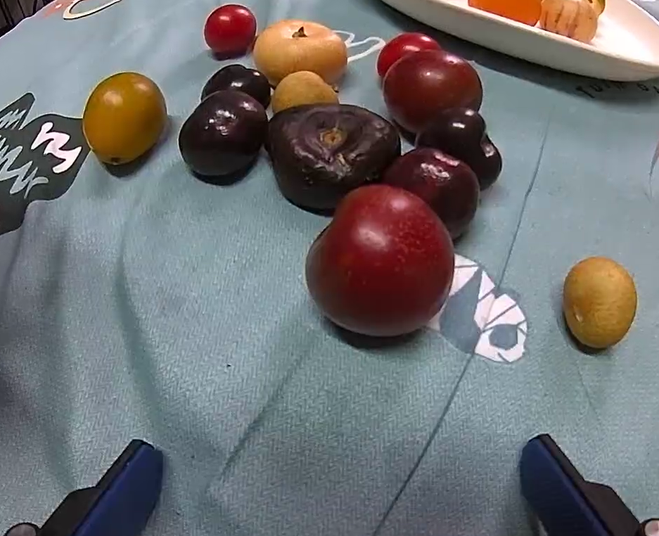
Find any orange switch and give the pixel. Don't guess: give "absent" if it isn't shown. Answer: absent
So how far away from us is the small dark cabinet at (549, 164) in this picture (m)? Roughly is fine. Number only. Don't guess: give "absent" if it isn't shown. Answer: absent
